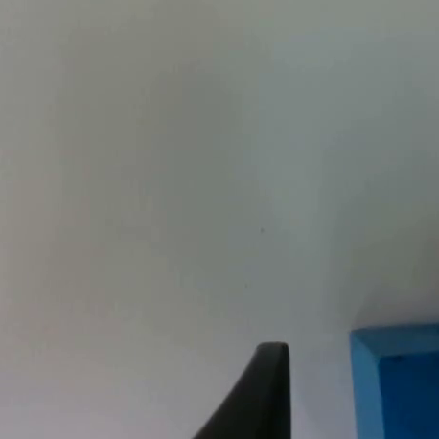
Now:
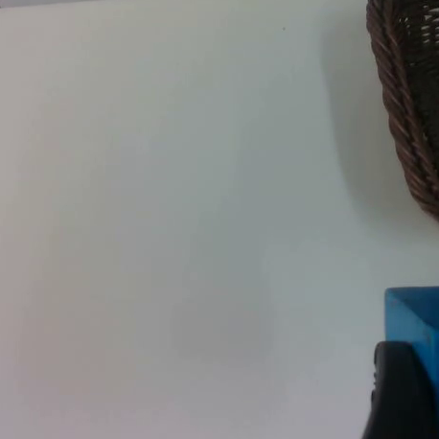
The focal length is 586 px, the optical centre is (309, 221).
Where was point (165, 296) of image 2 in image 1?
[70, 24]
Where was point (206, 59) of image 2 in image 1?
out of view
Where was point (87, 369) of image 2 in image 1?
out of view
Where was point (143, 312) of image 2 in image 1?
[30, 54]
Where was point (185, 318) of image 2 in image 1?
[111, 68]
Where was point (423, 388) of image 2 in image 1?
on the gripper
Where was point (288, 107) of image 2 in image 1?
out of view
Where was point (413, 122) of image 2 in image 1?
out of view
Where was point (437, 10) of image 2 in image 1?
out of view
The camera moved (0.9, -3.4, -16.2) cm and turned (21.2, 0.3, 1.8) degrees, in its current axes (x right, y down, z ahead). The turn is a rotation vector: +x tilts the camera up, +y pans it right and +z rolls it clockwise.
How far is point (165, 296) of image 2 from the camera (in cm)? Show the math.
Same point in image 1: (70, 24)
Lens distortion: small
With the camera's turn undone = (70, 24) rotated by (-21.2, -0.3, -1.8) degrees = (76, 255)
Disparity in x = 76 - 165 = -89 px
Pixels from centre = 76 - 309 = -233 px
Depth = (focal length * move right - pixels from centre * move ahead) / disparity = (586 * 0.9 - (-233) * (-16.2)) / (-89) = (527.4 - 3774.6) / (-89) = -3247.2 / (-89) = 36.5 cm
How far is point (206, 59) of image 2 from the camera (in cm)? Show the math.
Same point in image 1: out of view, so can't triangulate
Estimated depth ≈ 44.7 cm
